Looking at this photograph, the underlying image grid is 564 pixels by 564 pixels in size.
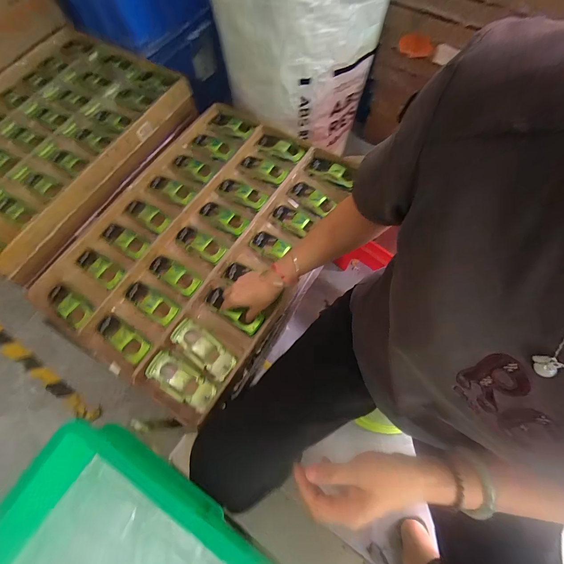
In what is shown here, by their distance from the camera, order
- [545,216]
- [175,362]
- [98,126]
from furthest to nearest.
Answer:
[98,126] → [175,362] → [545,216]

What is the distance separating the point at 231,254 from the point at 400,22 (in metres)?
0.701

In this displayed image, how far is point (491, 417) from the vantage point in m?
0.242

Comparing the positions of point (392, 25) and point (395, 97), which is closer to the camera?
point (392, 25)

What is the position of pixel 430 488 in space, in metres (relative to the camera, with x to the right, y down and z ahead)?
(0.143, 0.199, 0.303)

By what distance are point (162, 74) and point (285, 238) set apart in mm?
599

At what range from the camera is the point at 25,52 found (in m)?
0.905

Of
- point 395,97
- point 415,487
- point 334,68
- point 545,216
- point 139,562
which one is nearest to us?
point 545,216

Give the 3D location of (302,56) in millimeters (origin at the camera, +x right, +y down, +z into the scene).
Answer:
(43, -475, 661)

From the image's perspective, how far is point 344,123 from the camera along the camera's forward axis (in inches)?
33.81

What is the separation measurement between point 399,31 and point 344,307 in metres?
0.727

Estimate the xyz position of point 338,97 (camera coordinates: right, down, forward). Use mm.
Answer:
(140, -457, 779)

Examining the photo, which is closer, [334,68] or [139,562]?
[139,562]

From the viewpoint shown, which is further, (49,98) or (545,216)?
(49,98)

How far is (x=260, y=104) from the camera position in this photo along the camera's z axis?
791mm

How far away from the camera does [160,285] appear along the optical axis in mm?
675

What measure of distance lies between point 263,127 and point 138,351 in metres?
0.601

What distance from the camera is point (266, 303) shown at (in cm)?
55.2

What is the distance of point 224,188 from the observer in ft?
2.494

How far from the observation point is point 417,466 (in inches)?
12.30

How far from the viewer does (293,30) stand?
0.622m

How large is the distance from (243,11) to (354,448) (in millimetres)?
881

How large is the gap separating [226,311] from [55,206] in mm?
463
